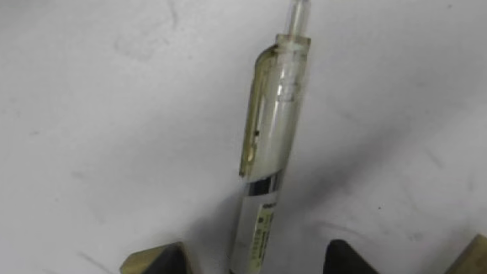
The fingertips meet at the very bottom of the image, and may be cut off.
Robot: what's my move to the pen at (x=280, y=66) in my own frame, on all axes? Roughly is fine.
9 mm right, 54 mm up, 33 mm forward

